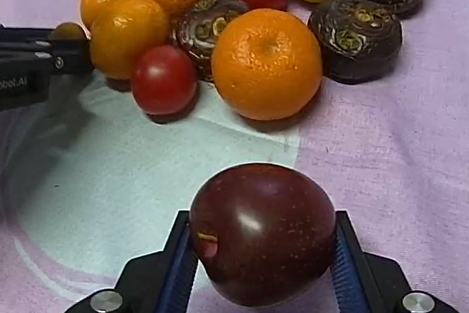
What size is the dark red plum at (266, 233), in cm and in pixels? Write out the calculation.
True span ≈ 3.6 cm
Edge pixels: (232, 166), (297, 293)
Apparent span = √((297 − 232)² + (293 − 166)²) = 143 px
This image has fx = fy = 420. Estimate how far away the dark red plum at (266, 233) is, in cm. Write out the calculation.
Distance from the camera = focal length × true span / apparent span = 420 × 3.6 / 143 = 10.6 cm
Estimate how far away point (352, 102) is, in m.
0.18
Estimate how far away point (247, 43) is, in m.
0.16
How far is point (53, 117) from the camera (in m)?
0.20
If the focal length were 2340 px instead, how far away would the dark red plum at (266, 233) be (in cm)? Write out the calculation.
Distance from the camera = focal length × true span / apparent span = 2340 × 3.6 / 143 = 58.9 cm
